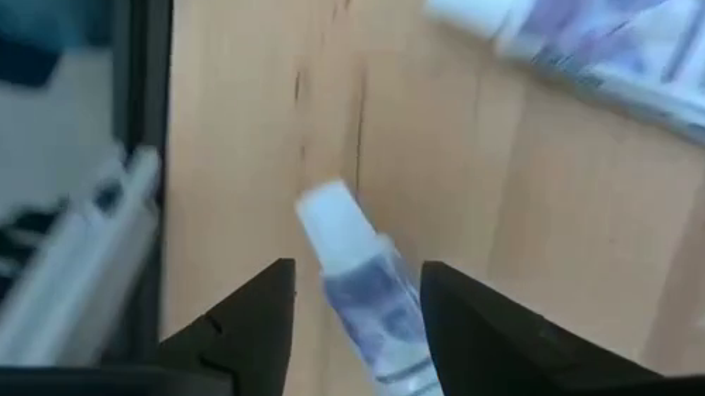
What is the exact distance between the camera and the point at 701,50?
102mm

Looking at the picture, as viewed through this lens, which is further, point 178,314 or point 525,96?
point 178,314

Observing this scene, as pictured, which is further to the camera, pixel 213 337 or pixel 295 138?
pixel 295 138

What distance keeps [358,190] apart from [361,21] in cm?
4.7

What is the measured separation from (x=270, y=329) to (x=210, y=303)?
8.3cm

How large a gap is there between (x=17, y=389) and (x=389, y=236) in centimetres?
10.9

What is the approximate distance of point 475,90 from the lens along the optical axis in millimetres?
122

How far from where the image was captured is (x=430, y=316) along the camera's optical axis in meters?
0.097

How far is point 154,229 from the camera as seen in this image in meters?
0.146

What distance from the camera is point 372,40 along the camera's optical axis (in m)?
0.124

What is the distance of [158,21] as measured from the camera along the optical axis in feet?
0.431

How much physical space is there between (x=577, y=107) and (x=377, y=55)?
0.053 meters

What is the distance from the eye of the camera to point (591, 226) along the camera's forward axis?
12.5 cm

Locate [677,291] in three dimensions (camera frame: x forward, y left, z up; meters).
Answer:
(0.125, -0.085, -0.024)

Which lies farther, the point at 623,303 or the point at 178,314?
the point at 178,314

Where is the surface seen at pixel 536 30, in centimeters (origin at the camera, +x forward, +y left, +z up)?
(10.1, -4.0, 3.6)

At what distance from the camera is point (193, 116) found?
5.41 inches
